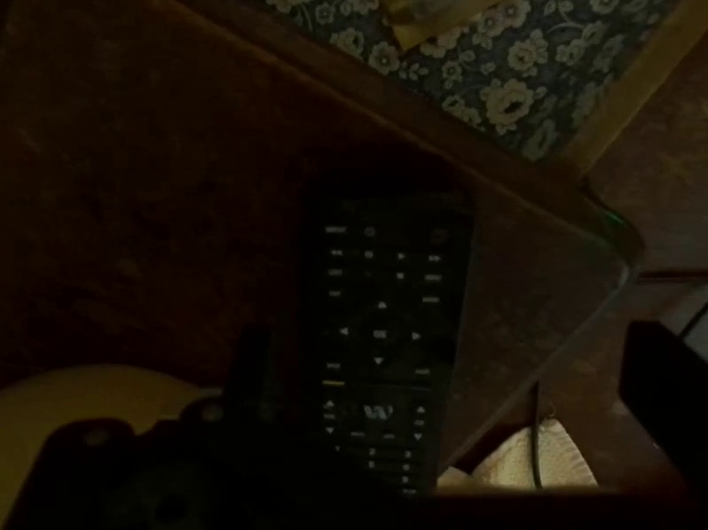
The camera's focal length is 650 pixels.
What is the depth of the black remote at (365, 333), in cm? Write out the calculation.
Real size: about 5.2 cm
Endpoints: (302, 324), (455, 347)
Size in the image = sqrt((455 - 302)^2 + (347 - 324)^2) = 155 px
Distance = focal length * real size / size in the image = 650 * 5.2 / 155 = 21.8 cm
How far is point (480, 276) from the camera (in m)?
0.234
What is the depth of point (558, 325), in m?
0.244
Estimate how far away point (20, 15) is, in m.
0.199
